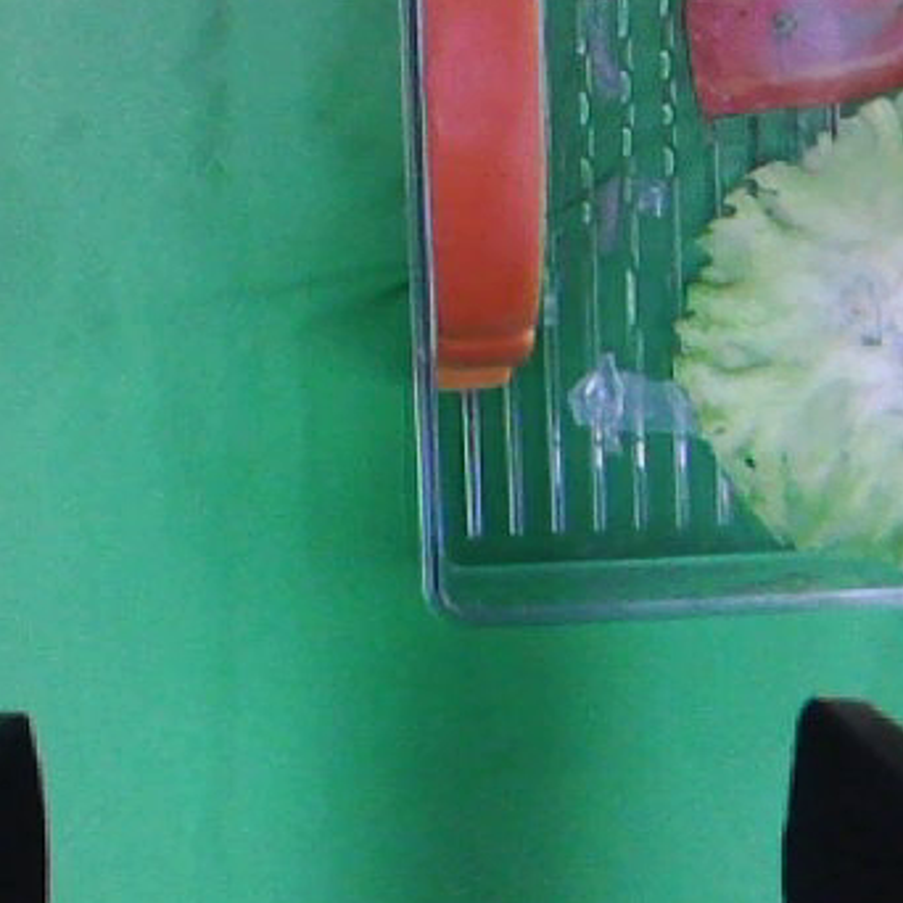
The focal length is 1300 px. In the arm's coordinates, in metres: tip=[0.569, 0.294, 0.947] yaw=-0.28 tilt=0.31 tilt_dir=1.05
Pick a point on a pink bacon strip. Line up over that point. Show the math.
Pink bacon strip: pixel (801, 19)
Going straight down, the gripper lands at: (332, 524)
Gap right in the picture ≈ 0.119 m
Gap up in the picture ≈ 0.131 m
Picture right, in the arm's axes = (cos(yaw), sin(yaw)) = (cos(-0.28), sin(-0.28)) = (0.961, -0.276)
Picture up, in the arm's axes = (-sin(yaw), cos(yaw)) = (0.276, 0.961)
Move = gap right × picture right + gap up × picture up = 0.119 × (0.961, -0.276) + 0.131 × (0.276, 0.961) = (0.151, 0.093) m
New position = tip + move = (0.569, 0.294) + (0.151, 0.093) = (0.720, 0.387) m
Length of the move = √(0.151² + 0.093²) = 0.177 m
Lined up before moving (within 0.02 m)? 0.177 ≥ 0.02, so no
